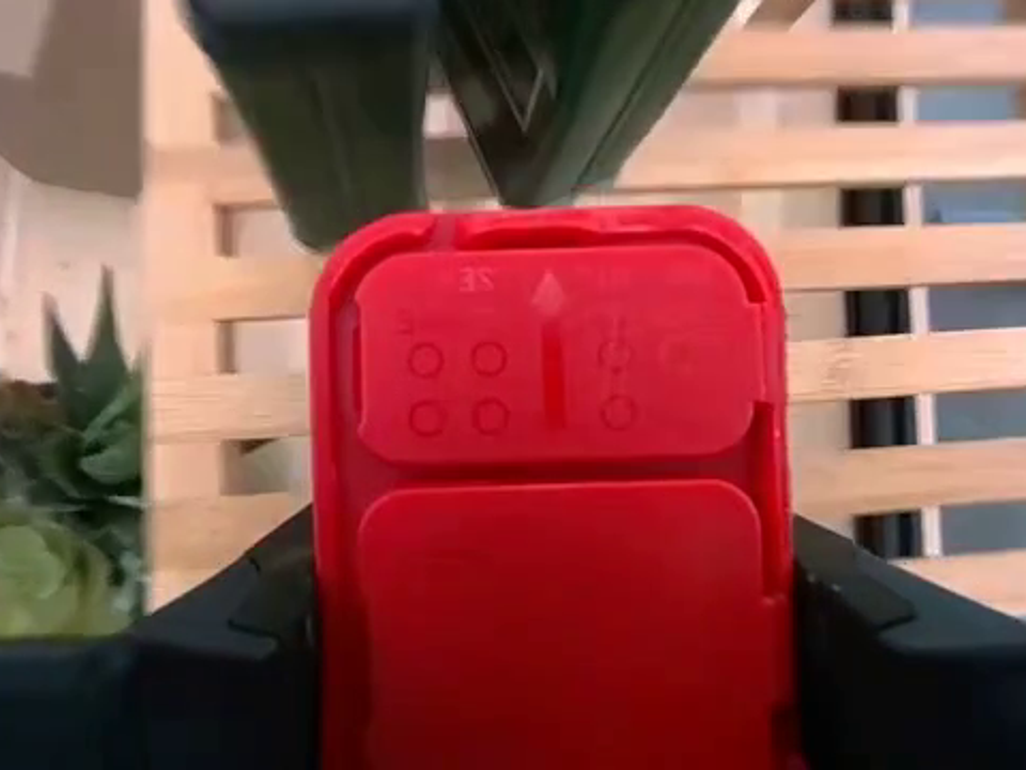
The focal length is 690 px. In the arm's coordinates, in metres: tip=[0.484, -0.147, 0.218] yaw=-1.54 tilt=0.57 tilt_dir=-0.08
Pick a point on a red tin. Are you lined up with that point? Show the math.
Red tin: at (550, 428)
Spot straight below the gripper: (522, 503)
Gap right in the image ≈ -0.005 m, after correcting for the viewing angle (in raw pixels, the point is right of the landing spot)
Gap up in the image ≈ 0.005 m
Image right, in the arm's axes = (cos(yaw), sin(yaw)) = (cos(-1.54), sin(-1.54)) = (0.031, -1.000)
Image up, in the arm's axes = (-sin(yaw), cos(yaw)) = (1.000, 0.031)
Move = gap right · image right + gap up · image up = -0.005 · (0.031, -1.000) + 0.005 · (1.000, 0.031) = (0.005, 0.005) m
Target = tip + move = (0.484, -0.147) + (0.005, 0.005) = (0.489, -0.142) m
Length of the move = √(0.005² + 0.005²) = 0.007 m
Lined up (within 0.02 m)? 0.007 < 0.02, so yes
